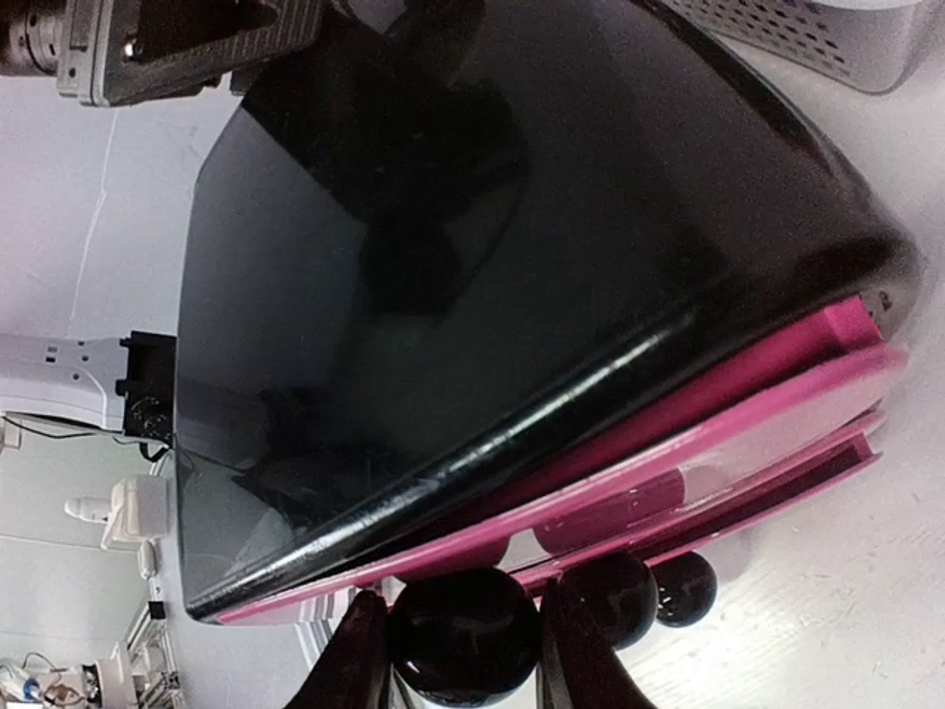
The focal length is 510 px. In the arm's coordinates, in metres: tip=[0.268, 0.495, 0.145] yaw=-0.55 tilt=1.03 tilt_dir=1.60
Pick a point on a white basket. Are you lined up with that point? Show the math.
White basket: pixel (848, 48)
Where the gripper would land if it went straight down: (464, 609)
Gap right in the image ~ 0.131 m
Gap up in the image ~ 0.182 m
Image right, in the arm's axes = (cos(yaw), sin(yaw)) = (cos(-0.55), sin(-0.55)) = (0.853, -0.523)
Image up, in the arm's axes = (-sin(yaw), cos(yaw)) = (0.523, 0.853)
Move = gap right * image right + gap up * image up = 0.131 * (0.853, -0.523) + 0.182 * (0.523, 0.853) = (0.207, 0.087) m
Goal = tip + move = (0.268, 0.495) + (0.207, 0.087) = (0.475, 0.582) m
Length of the move = sqrt(0.207**2 + 0.087**2) = 0.225 m
Lined up (within 0.02 m)? 0.225 >= 0.02, so no
